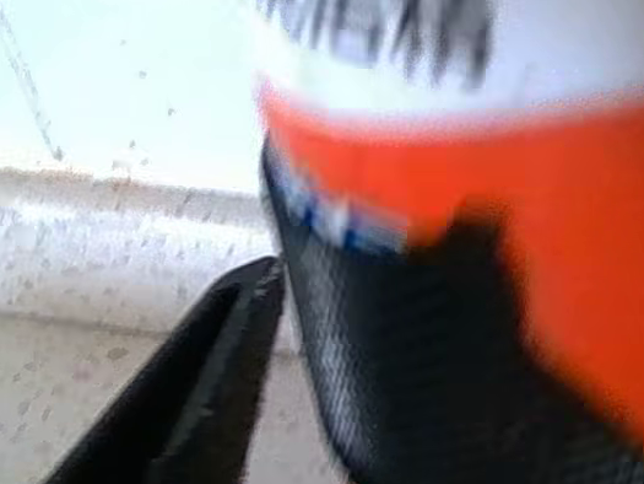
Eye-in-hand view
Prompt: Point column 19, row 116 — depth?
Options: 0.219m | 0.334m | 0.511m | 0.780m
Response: 0.219m

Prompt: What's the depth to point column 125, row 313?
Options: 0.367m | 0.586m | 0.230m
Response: 0.230m

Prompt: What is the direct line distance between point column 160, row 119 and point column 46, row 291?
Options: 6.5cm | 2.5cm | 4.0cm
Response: 6.5cm

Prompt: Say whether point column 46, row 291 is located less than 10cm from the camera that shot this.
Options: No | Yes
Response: No

